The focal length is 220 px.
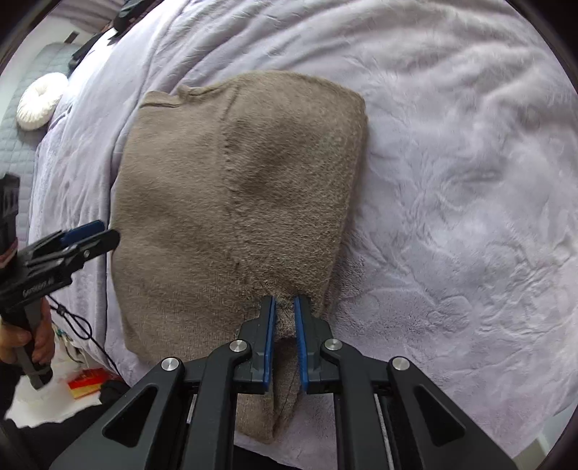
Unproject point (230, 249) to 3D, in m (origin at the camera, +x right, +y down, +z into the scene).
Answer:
(-0.026, 0.001, 0.108)

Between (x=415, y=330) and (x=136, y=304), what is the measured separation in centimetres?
19.2

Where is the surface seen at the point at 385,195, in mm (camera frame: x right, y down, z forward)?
(62, -31, 123)

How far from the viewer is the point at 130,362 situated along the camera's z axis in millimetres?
196

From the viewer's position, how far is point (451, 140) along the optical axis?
104 millimetres

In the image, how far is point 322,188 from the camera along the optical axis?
100mm

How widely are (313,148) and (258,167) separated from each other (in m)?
0.028

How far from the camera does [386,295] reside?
121 millimetres

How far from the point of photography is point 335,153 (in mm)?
99

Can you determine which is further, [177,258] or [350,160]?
[177,258]

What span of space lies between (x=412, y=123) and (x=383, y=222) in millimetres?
75

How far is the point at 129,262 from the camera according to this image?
0.136m

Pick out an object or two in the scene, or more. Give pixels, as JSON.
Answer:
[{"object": "white round cushion", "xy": [40, 101]}, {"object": "black cable", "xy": [83, 325]}]

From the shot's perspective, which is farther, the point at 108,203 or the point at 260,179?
the point at 108,203

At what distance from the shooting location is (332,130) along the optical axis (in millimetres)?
98

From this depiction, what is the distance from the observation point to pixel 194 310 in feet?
0.386

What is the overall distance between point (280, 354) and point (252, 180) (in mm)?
92

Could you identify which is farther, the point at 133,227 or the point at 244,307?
the point at 133,227
